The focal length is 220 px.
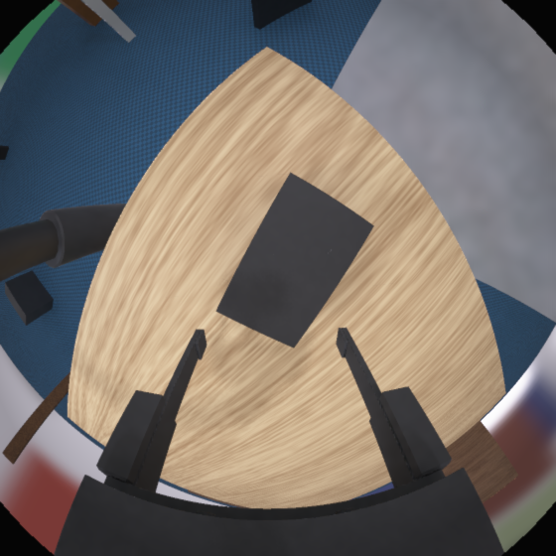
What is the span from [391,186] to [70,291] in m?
2.03

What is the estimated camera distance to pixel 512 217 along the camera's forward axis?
0.35 meters

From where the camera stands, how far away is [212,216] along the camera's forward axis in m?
0.22

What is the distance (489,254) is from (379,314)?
0.77m

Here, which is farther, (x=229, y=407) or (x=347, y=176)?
(x=229, y=407)

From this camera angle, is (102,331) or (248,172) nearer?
(248,172)

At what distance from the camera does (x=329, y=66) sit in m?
0.81

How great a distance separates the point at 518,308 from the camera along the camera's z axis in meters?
1.34

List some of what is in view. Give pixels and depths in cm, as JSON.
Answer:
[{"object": "box", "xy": [294, 262], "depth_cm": 18.7}]

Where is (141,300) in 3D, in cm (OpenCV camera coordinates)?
(-17.9, 2.9, 25.2)

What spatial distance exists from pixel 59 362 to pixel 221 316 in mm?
2789

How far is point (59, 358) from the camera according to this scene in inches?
56.69

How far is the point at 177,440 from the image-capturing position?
0.36 meters

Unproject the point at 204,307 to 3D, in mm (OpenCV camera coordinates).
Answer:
(-89, 35, 256)

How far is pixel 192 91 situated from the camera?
85.5 centimetres

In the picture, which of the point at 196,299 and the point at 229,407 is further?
the point at 229,407

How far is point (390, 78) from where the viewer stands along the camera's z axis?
0.35m

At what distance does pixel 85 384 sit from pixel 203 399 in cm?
30.1
